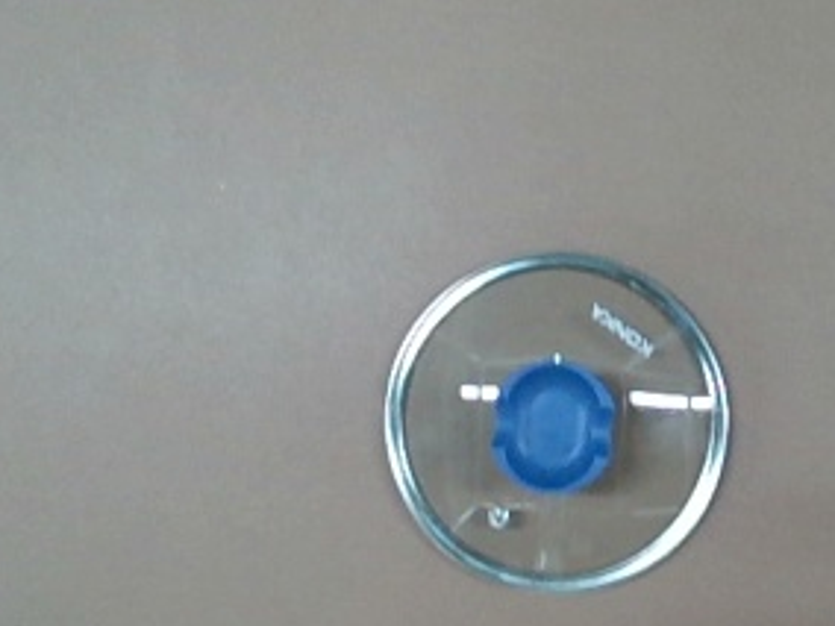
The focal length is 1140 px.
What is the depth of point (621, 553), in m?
0.584
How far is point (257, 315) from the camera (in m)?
0.585
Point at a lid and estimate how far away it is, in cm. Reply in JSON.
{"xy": [560, 421], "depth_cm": 52.4}
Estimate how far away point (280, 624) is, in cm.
59.3
